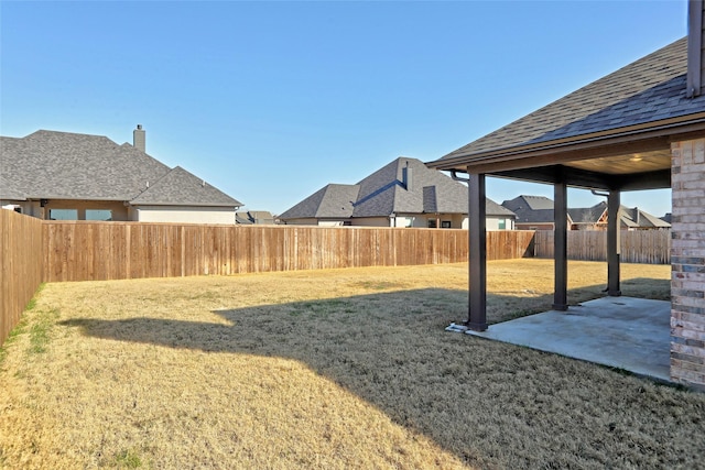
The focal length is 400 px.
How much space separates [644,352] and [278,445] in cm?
457

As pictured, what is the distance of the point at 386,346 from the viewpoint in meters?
5.36

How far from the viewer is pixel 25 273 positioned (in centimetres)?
761

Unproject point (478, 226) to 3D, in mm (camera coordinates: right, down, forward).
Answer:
(1897, -133, 6066)

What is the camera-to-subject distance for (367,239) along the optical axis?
1788 centimetres

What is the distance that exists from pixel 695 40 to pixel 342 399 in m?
4.69

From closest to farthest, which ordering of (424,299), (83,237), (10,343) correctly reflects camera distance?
(10,343) → (424,299) → (83,237)

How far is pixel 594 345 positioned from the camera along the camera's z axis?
17.4 ft

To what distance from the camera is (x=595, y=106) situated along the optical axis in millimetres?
5344

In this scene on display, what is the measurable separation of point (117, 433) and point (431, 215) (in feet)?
79.3

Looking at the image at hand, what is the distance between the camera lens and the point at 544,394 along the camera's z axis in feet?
12.2

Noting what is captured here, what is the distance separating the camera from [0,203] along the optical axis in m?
16.3

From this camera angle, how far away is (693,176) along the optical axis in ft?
12.4

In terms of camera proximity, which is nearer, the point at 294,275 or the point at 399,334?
the point at 399,334

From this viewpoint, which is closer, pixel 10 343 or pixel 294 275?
pixel 10 343

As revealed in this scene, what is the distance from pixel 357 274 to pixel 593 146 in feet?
35.5

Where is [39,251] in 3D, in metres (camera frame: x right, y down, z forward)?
(-8.37, 0.44, 10.77)

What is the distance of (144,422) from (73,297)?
25.2ft

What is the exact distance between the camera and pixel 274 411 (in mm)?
3463

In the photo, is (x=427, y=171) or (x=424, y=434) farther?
(x=427, y=171)

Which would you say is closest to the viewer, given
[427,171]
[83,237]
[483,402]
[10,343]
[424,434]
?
[424,434]

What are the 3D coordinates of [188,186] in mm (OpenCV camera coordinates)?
(-8073, -2392, 19906)

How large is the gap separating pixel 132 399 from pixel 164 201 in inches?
652
